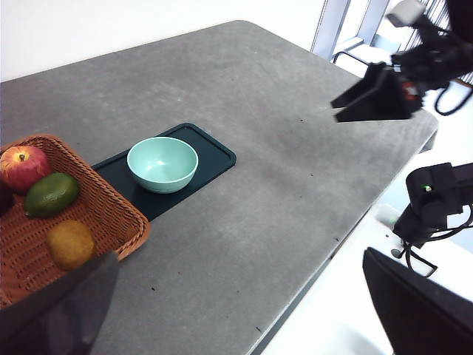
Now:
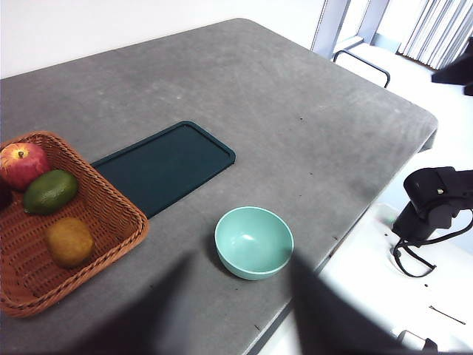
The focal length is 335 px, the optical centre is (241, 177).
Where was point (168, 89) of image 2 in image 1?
[169, 91]
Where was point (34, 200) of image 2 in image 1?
[35, 203]
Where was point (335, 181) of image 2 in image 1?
[336, 182]
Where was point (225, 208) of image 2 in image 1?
[226, 210]
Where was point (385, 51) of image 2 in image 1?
[385, 52]
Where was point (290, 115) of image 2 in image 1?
[291, 116]
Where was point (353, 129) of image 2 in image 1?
[353, 130]
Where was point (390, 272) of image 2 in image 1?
hidden
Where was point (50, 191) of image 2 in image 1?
[51, 194]
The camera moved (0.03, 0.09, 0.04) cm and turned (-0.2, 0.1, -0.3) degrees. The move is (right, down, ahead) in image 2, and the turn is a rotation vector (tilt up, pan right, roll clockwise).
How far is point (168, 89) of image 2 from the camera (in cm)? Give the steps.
In image 1: (169, 91)
Lens distortion: small
Corrected for the turn = (169, 91) rotated by (0.2, -0.1, 0.3) degrees = (169, 89)
Parallax in x = 169 - 168 = 1 px, too small to triangulate
Depth ≈ 84.6 cm
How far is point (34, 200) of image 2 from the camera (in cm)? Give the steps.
In image 1: (35, 203)
Lens distortion: small
Corrected for the turn = (35, 203) rotated by (0.2, -0.1, 0.3) degrees = (34, 201)
Parallax in y = 201 - 200 = 1 px, too small to triangulate
Depth ≈ 48.8 cm
